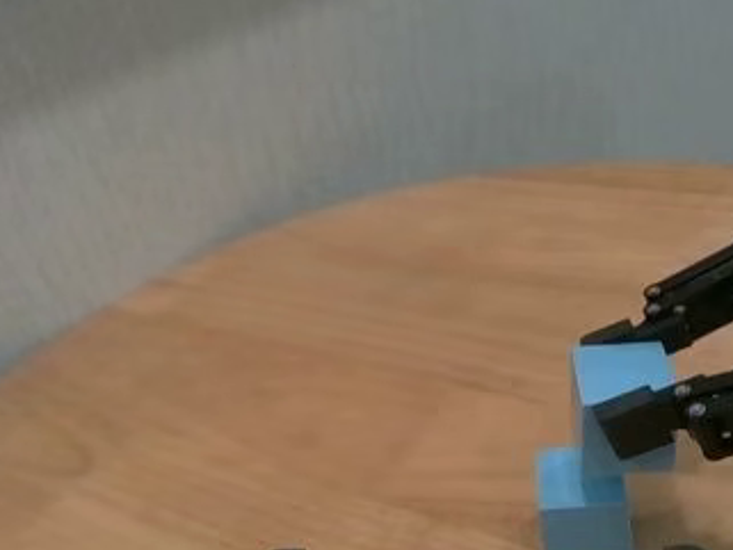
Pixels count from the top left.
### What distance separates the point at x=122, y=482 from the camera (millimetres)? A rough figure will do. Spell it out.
four hundred millimetres

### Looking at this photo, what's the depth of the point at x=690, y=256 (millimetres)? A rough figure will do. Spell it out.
four hundred fifty-four millimetres

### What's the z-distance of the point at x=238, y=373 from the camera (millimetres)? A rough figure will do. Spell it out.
four hundred fifty-four millimetres

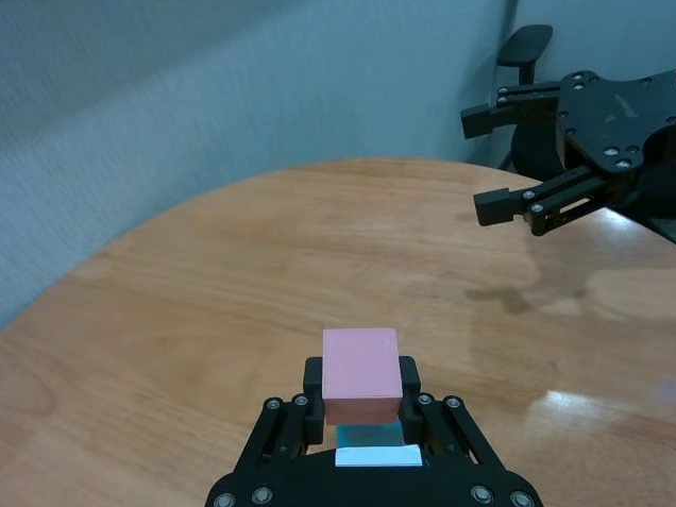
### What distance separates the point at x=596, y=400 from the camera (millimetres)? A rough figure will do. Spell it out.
two hundred forty-two millimetres

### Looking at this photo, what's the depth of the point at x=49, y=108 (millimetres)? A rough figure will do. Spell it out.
three hundred forty-five millimetres

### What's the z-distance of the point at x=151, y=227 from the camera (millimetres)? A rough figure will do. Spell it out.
four hundred thirty millimetres

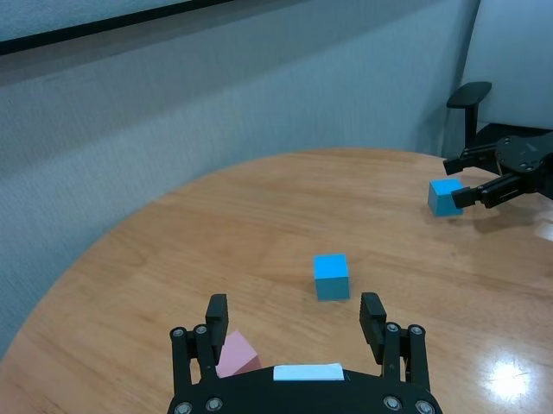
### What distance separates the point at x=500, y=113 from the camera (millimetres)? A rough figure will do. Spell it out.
one thousand one hundred seventy-one millimetres

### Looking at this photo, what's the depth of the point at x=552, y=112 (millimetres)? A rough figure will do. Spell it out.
one thousand eighty-four millimetres

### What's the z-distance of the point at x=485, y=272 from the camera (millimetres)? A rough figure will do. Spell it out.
three hundred nine millimetres

